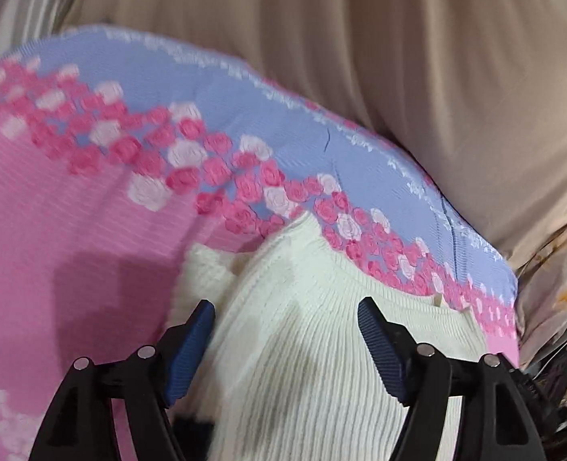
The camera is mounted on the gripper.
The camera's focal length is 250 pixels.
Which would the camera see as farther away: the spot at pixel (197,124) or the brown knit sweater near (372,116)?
Not in frame.
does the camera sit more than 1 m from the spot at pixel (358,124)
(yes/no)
No.
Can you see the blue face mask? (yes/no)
No.
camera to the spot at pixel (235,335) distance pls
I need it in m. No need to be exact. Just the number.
0.12
